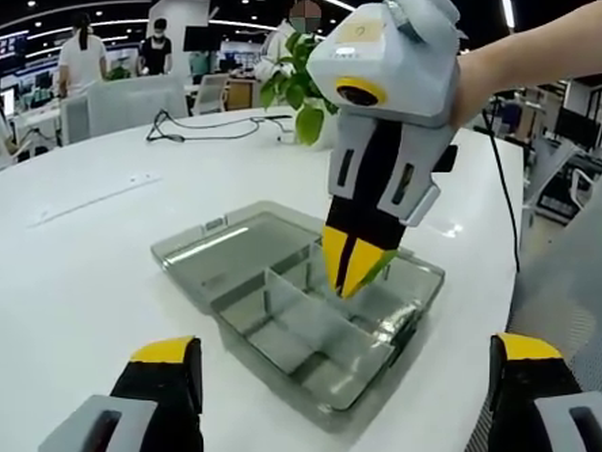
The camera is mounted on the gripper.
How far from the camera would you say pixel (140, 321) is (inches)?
Estimated at 8.5 in.

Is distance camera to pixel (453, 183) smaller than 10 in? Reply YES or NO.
NO.

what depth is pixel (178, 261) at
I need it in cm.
I'd estimate 25.1 cm.

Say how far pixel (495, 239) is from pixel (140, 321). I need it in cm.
I'd say 46.7 cm.

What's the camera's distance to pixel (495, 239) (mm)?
About 362 mm.

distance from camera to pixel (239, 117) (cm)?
105.5 cm.

